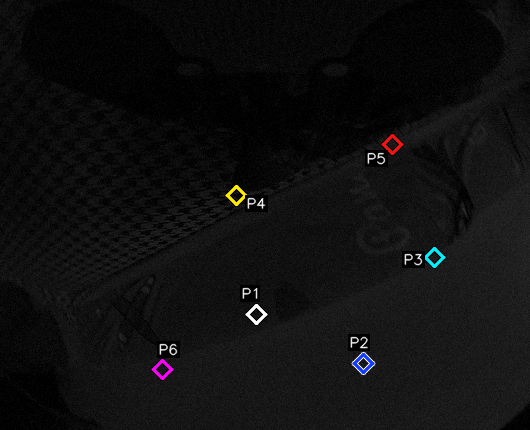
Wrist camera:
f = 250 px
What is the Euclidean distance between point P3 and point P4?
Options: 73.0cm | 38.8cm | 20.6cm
38.8cm

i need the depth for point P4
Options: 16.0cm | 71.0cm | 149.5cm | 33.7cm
33.7cm

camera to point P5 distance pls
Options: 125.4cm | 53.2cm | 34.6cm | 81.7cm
34.6cm

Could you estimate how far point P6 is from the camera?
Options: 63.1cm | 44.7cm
44.7cm

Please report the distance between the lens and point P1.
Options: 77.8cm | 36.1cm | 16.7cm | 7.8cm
36.1cm

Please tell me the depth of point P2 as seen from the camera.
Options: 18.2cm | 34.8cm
34.8cm

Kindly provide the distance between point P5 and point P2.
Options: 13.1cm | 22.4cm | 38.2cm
38.2cm

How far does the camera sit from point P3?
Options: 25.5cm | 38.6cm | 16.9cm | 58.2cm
38.6cm

